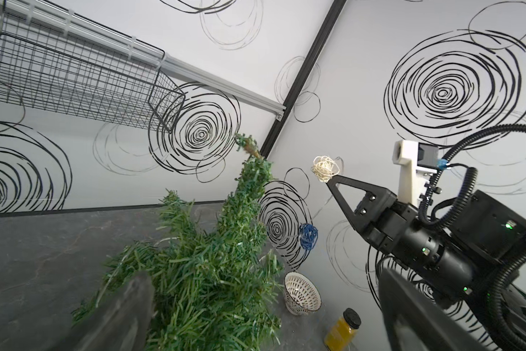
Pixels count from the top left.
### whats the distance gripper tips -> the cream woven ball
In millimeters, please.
252 millimetres

